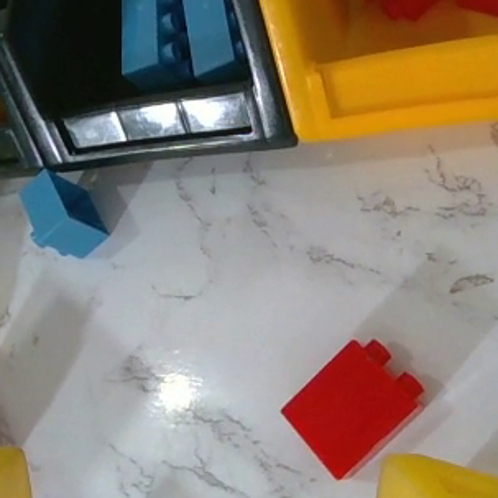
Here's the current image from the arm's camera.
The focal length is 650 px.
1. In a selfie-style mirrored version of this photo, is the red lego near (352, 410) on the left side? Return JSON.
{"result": "yes"}
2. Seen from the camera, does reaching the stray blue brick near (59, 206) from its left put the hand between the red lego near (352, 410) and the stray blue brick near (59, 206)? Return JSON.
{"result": "no"}
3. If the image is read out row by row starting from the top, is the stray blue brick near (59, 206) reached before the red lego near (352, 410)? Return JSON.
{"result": "yes"}
